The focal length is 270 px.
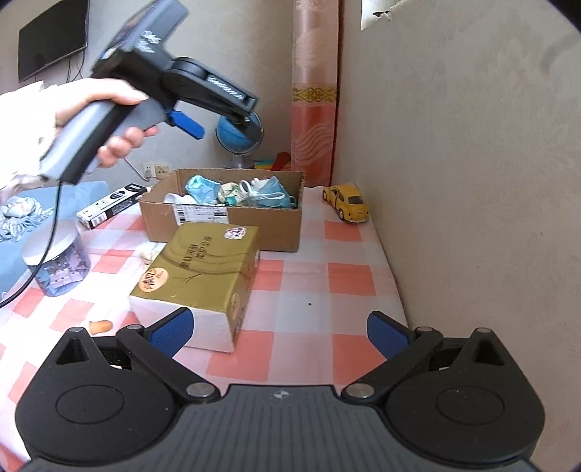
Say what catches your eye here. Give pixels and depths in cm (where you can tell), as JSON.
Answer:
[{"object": "clear jar", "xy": [56, 261]}, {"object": "gold tissue box", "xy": [203, 269], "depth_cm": 23.8}, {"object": "yellow toy car", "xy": [347, 202], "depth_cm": 42.8}, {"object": "black-and-white carton", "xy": [113, 205], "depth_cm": 45.0}]

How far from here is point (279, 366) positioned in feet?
0.732

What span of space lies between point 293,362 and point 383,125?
1.221 ft

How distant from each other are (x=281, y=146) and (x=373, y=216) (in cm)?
96.4

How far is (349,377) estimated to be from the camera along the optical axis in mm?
212

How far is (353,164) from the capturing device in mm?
612

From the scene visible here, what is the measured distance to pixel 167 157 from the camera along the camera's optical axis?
1318 mm

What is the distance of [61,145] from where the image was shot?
0.502 ft

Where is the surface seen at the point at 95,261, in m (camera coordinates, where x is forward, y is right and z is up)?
(0.341, -0.286, -0.018)

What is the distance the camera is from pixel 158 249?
14.39 inches

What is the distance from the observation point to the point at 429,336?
0.081m

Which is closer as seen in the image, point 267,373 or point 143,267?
point 267,373

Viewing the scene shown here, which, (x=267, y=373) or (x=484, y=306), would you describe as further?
(x=267, y=373)

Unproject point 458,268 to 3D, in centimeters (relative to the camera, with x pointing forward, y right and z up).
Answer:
(18.8, 14.4, -1.6)

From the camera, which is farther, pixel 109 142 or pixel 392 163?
pixel 392 163

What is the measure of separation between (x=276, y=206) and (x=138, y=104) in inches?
8.08

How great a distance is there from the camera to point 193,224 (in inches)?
11.99

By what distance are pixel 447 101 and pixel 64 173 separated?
0.343 m
